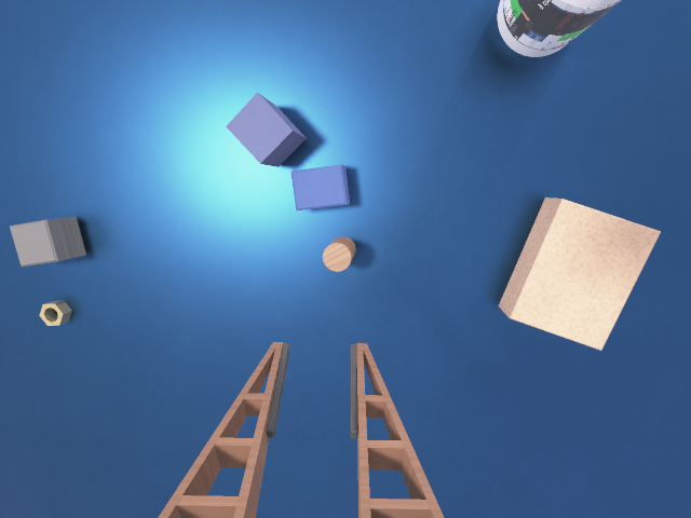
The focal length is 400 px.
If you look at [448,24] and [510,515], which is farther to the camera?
[510,515]

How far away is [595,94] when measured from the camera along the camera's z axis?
10.98 inches

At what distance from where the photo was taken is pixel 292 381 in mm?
341

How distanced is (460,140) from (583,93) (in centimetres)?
8.7

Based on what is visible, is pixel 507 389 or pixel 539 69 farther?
pixel 507 389

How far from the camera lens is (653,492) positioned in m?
0.324

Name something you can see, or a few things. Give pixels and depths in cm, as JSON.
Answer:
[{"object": "cube", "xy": [48, 241], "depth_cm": 30.7}, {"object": "cylinder", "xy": [339, 254], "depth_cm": 28.0}, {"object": "box", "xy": [577, 271], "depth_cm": 27.0}, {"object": "nut", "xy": [51, 315], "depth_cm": 35.0}, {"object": "block", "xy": [320, 187], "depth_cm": 28.6}]

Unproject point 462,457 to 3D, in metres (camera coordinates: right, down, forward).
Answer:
(0.097, 0.165, 0.336)

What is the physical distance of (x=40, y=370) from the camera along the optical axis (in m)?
0.366

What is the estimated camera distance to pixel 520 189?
11.61 inches

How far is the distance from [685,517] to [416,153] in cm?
36.1

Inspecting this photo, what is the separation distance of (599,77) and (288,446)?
37.2cm

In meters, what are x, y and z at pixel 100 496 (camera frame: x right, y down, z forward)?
(-0.231, 0.225, 0.383)

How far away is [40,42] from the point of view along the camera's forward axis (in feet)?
1.029

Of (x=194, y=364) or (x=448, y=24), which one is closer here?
(x=448, y=24)

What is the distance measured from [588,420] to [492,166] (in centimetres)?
21.4

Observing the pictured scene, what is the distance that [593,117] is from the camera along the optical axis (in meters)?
0.281

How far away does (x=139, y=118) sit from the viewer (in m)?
0.316
